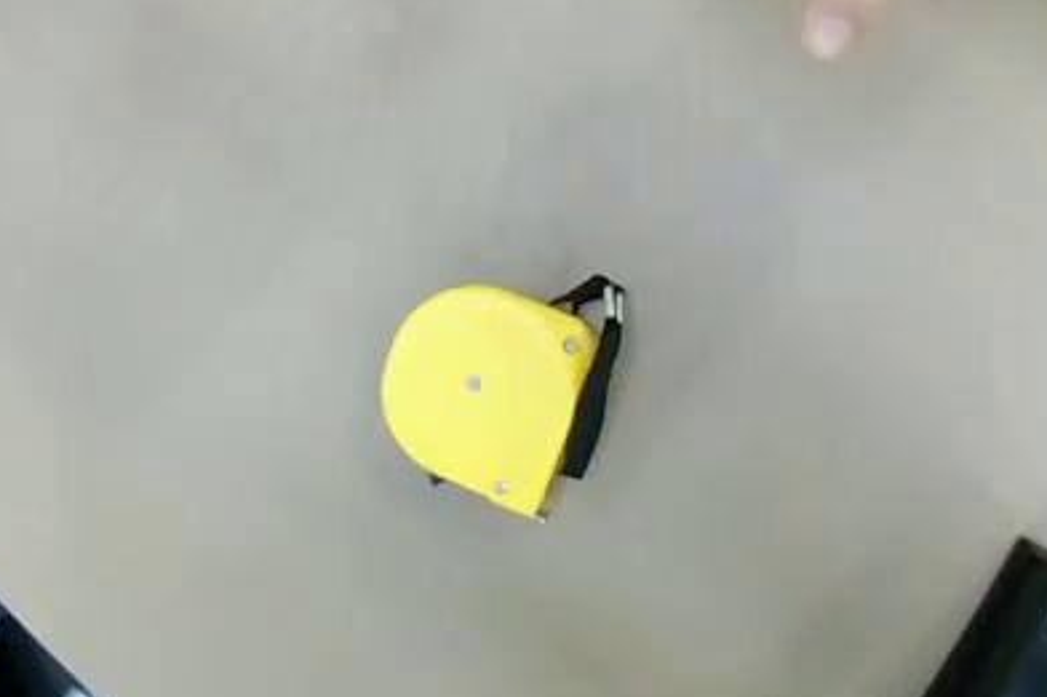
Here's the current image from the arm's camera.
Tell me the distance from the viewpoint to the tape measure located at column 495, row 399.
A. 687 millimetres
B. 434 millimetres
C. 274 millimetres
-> C.
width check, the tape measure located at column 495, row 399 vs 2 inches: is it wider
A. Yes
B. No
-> A.
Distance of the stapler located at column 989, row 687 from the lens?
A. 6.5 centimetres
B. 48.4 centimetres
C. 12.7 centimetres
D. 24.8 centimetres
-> D.
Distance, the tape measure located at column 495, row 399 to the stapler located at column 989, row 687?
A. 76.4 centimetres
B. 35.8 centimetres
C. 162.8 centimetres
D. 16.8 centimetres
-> D.
